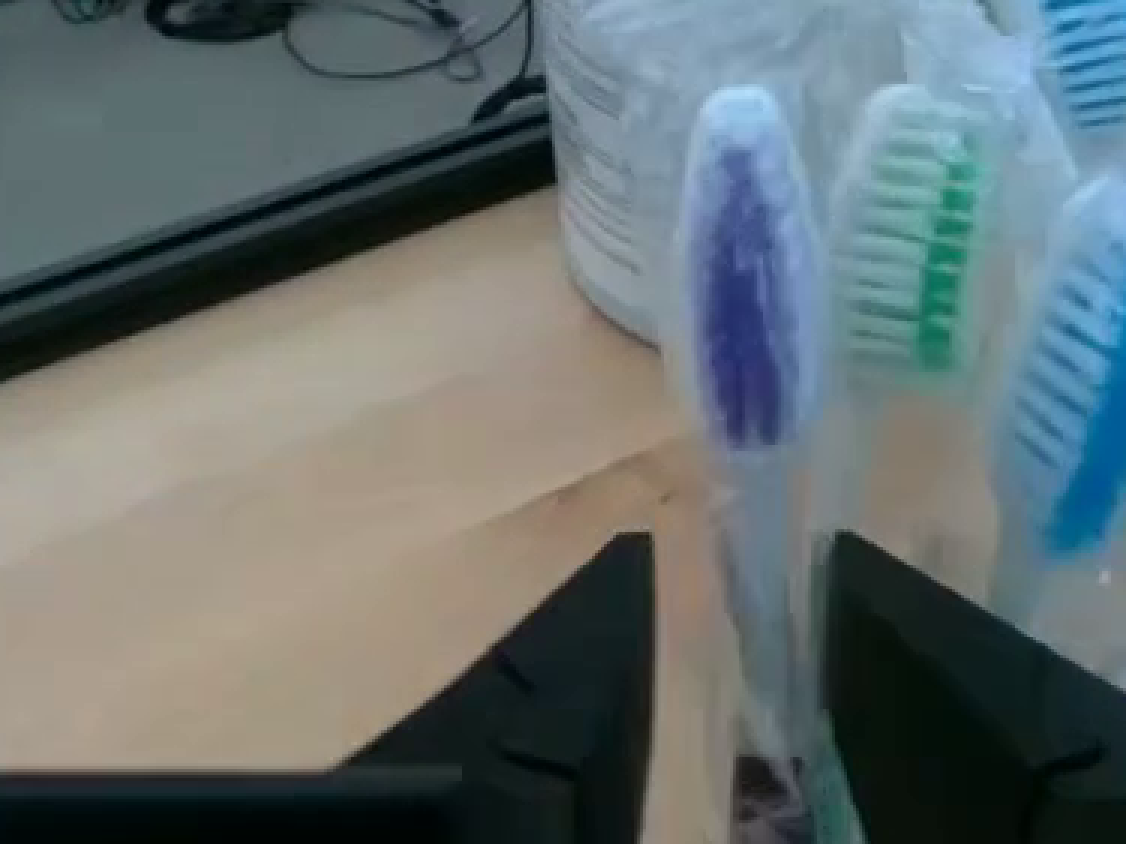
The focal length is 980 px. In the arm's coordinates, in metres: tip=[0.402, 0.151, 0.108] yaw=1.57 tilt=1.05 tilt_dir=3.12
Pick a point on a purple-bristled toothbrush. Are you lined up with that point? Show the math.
Purple-bristled toothbrush: pixel (749, 328)
Spot straight below the gripper: (728, 563)
Gap right in the image ≈ 0.000 m
Gap up in the image ≈ 0.010 m
Image right, in the arm's axes = (cos(yaw), sin(yaw)) = (cos(1.57), sin(1.57)) = (0.001, 1.000)
Image up, in the arm's axes = (-sin(yaw), cos(yaw)) = (-1.000, 0.001)
Move = gap right * image right + gap up * image up = 0.000 * (0.001, 1.000) + 0.010 * (-1.000, 0.001) = (-0.010, 0.000) m
Goal = tip + move = (0.402, 0.151) + (-0.010, 0.000) = (0.392, 0.151) m
Length of the move = sqrt((-0.010)^2 + 0.000^2) = 0.010 m
Lined up (within 0.02 m)? 0.010 < 0.02, so yes
